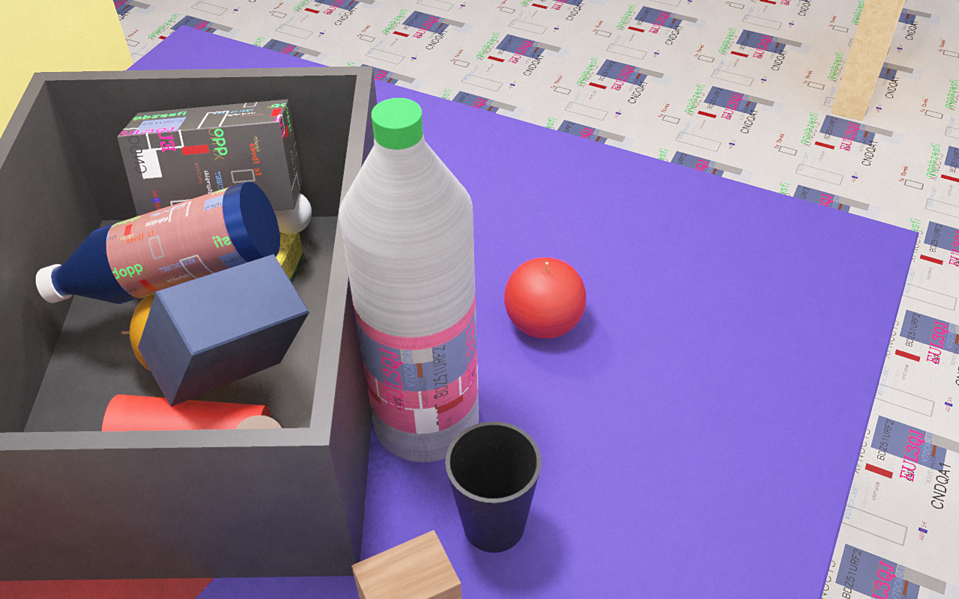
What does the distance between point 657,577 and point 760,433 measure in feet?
0.53

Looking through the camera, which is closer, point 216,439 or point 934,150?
point 216,439

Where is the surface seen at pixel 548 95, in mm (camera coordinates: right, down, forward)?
(183, -545, 2605)

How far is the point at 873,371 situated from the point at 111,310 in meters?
0.68

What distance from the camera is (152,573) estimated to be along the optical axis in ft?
2.33

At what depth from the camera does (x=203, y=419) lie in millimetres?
735

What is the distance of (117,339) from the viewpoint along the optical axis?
87.2cm

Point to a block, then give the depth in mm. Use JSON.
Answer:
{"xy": [220, 328], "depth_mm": 697}

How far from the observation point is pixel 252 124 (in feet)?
2.64

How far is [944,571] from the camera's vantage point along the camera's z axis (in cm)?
166.6

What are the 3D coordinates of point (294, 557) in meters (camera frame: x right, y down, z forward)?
(-0.132, 0.184, 0.696)

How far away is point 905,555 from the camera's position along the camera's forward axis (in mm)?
1688

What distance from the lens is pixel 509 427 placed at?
69.8cm

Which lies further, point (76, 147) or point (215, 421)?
point (76, 147)

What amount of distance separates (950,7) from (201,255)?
277.5 centimetres

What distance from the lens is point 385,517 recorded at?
0.75 metres

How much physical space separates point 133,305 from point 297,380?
0.19 metres

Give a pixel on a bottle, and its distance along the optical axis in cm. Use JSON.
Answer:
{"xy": [167, 247], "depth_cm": 75.5}

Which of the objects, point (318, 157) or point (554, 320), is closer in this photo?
point (554, 320)
